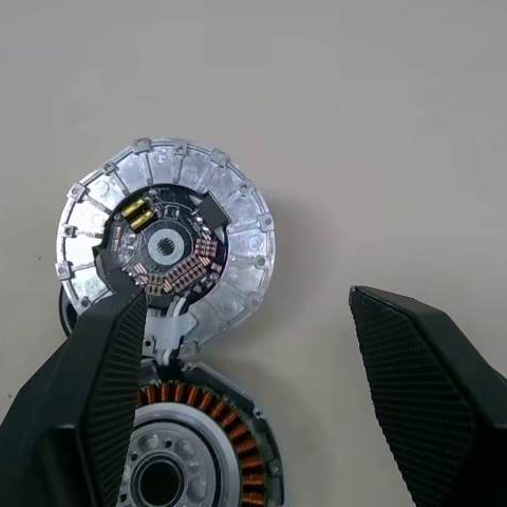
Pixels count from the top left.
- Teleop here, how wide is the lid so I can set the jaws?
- ~8.6 cm
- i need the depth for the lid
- ~17.0 cm
